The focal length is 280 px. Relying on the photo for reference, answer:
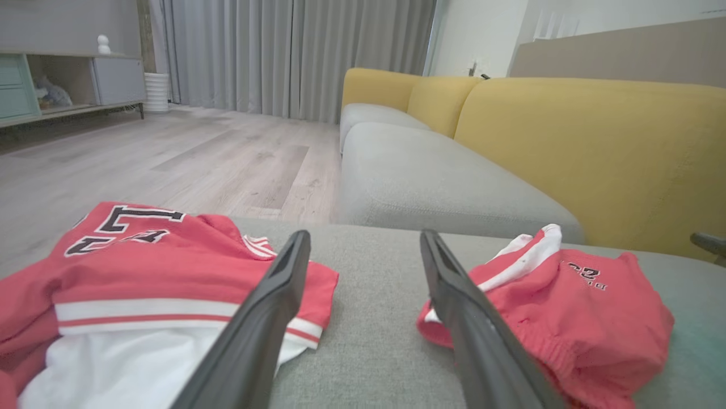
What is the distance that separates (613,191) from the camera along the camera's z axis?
2.106 feet

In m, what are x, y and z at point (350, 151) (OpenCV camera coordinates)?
(-0.052, -0.260, 1.109)

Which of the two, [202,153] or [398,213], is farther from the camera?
[202,153]

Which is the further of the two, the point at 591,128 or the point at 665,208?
the point at 591,128

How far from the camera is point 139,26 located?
7.631 ft

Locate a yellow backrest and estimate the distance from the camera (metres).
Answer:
(595,141), 0.705 metres

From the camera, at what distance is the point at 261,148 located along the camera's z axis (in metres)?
2.007

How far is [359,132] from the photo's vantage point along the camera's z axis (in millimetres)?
1257

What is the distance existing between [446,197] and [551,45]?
1.278 m

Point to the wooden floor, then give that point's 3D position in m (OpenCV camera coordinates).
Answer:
(198, 154), at (-1.020, -0.388, 1.691)

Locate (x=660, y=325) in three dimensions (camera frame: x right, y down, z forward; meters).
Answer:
(0.252, 0.092, 0.221)

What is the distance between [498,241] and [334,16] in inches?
135.74

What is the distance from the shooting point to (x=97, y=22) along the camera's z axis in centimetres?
206.1

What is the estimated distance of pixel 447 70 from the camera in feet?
8.373

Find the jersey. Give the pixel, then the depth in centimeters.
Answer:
(142, 273), 17.0 centimeters

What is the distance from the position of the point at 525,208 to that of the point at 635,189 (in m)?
0.242

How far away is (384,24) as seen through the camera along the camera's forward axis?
9.982 ft

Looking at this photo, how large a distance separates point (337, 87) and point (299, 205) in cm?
251.3

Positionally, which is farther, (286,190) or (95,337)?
(286,190)

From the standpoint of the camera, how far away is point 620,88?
68.4 centimetres
